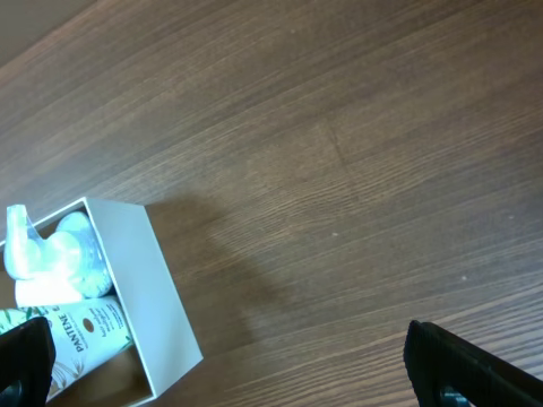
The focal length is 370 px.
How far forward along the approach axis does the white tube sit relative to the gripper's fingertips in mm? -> 164 mm
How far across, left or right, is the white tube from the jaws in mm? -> left by 128 mm
